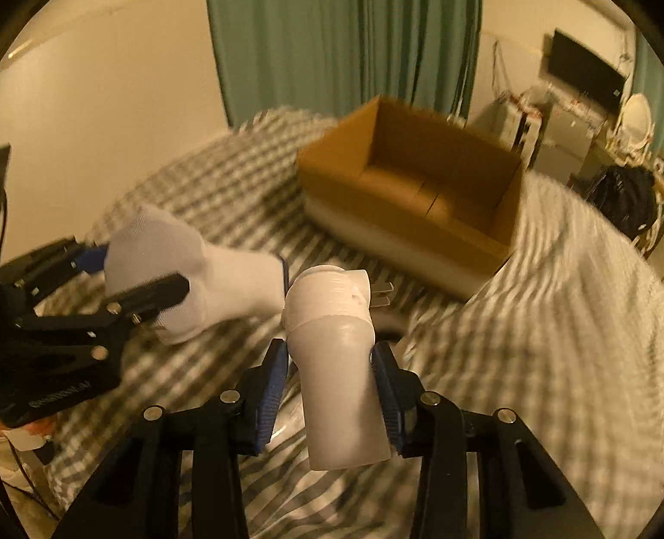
Tell me how far into the scene the white plug-in charger at <335, 355> sits, measured from the camera. Report lengths in centimeters. A rough figure will do. Answer in JSON.
Answer: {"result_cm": 10}
Along the viewing direction, how far away is the spot at <447, 381>? Report lengths in centimeters. A rough figure will do. Answer in JSON.
Answer: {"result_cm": 17}
The spot at <538, 206> and the spot at <325, 146>: which is further from the camera? Answer in JSON.
Answer: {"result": "spot at <538, 206>"}
Straight-line distance, the white plug-in charger at <335, 355> to the spot at <325, 146>? Report lengths in centimeters. A rough figure will do. Answer in JSON.
Answer: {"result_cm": 23}
Taking depth into account, what's the distance between the spot at <506, 105> and the spot at <447, 381>? Report lengths in centimeters. A rough figure will do. Answer in JSON.
Answer: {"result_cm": 186}
